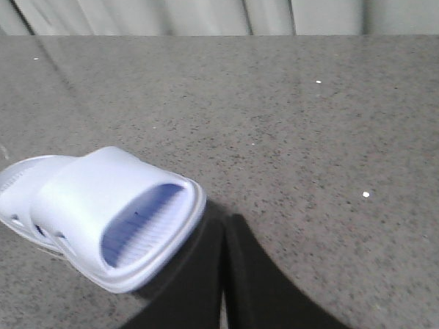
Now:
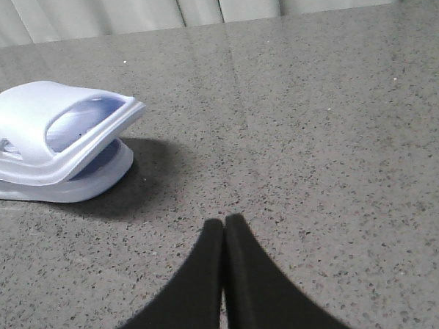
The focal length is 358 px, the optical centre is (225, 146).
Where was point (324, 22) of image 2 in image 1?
[418, 50]
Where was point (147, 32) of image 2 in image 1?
[208, 36]
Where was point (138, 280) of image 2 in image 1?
out of view
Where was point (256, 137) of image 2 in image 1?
[328, 223]
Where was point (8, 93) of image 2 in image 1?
[64, 169]
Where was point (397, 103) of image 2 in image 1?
out of view
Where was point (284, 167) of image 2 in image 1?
[361, 280]
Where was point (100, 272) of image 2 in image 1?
out of view
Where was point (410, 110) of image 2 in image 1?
out of view
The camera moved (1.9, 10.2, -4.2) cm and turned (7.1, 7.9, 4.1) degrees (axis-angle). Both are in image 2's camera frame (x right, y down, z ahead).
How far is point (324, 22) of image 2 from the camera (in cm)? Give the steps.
Same point in image 1: (418, 50)
Lens distortion: small
With the camera's turn undone = (418, 50) rotated by (-7.1, -7.9, -4.1) degrees = (349, 90)
Disparity in y = 90 - 22 = 68 px
Pixels from centre = 90 - 146 = -56 px
Depth = (focal length * move down - pixels from centre * move ahead) / disparity = (358 * 10.2 - (-56) * (-4.2)) / 68 = (3651.6 - 235.2) / 68 = 3416.4 / 68 = 50.2 cm
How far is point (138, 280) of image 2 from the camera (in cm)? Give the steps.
Same point in image 1: out of view, so can't triangulate
Estimated depth: about 24.1 cm
